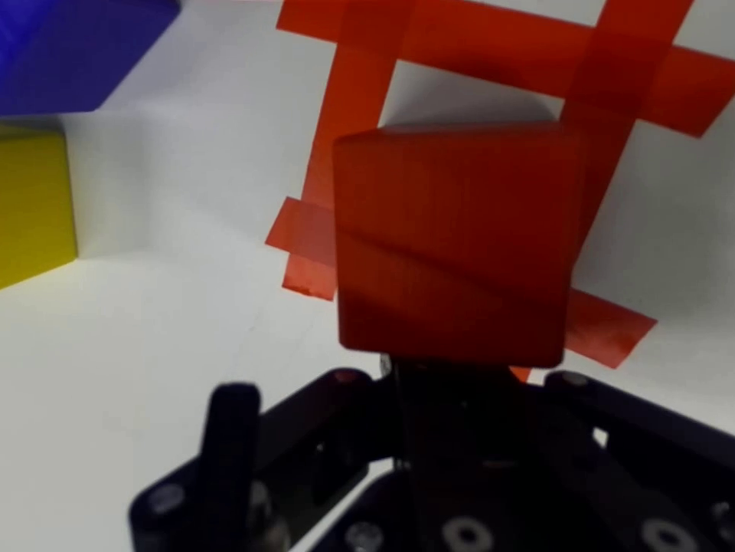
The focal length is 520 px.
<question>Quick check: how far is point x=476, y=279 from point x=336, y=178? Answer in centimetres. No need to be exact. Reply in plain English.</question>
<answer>Roughly 4 centimeters in a straight line.</answer>
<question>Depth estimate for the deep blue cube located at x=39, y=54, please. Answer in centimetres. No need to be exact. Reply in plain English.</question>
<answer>Roughly 13 centimeters from the viewpoint.</answer>
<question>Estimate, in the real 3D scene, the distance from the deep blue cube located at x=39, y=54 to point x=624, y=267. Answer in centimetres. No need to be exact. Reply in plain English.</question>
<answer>About 17 centimeters, straight-line.</answer>
